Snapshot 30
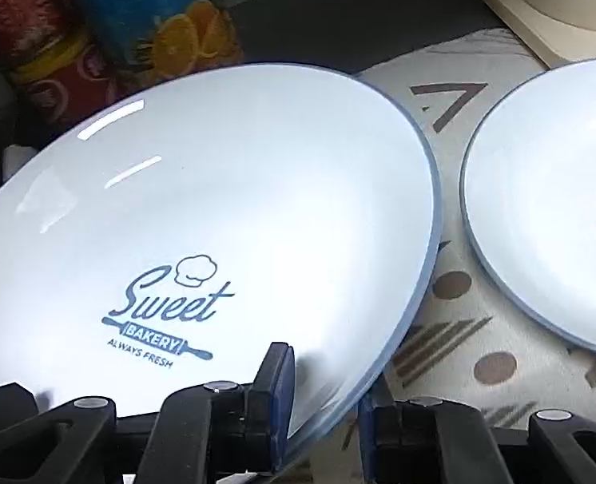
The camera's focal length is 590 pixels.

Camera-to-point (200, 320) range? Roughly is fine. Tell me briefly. Estimated at 19cm.
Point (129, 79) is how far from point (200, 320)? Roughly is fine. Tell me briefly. Roughly 21cm.
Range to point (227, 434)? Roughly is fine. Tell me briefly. Estimated at 10cm.
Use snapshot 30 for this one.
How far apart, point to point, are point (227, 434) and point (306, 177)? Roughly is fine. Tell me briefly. About 12cm.
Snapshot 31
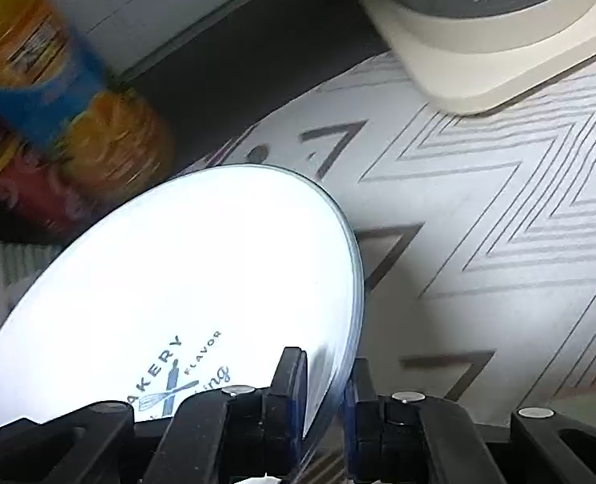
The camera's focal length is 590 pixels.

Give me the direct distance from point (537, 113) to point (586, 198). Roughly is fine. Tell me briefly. Around 6cm, point to point.
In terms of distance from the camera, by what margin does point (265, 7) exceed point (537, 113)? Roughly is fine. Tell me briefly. Roughly 12cm farther from the camera.
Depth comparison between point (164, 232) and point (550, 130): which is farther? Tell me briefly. The more distant is point (550, 130).
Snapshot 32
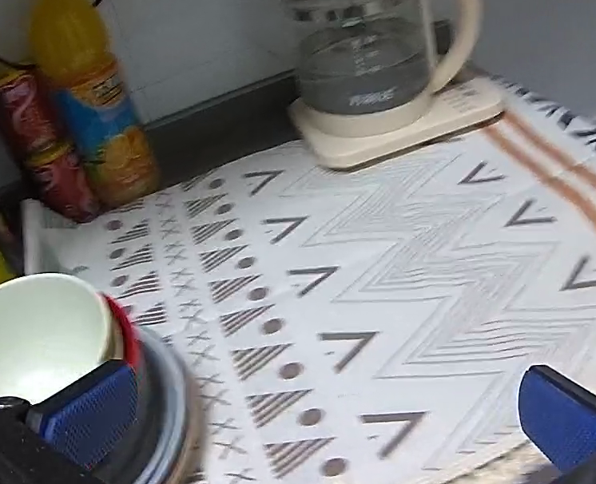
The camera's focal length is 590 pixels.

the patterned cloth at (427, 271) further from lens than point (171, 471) yep
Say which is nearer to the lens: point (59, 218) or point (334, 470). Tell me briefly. Pretty sure it's point (334, 470).
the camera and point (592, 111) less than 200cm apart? yep
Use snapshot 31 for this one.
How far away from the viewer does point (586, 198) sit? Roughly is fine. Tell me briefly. I'd estimate 27cm.
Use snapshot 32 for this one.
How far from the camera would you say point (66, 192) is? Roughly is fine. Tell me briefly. That's 65cm.
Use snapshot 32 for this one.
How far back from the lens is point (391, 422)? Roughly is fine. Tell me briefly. Approximately 39cm.
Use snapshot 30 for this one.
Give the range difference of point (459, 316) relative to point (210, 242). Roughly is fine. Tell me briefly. Around 5cm deeper.
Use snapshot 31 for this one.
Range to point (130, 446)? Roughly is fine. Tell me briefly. Somewhere near 9cm.
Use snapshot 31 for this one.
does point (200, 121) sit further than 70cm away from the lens nope
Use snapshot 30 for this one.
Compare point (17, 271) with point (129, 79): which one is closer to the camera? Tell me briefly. Point (17, 271) is nearer.
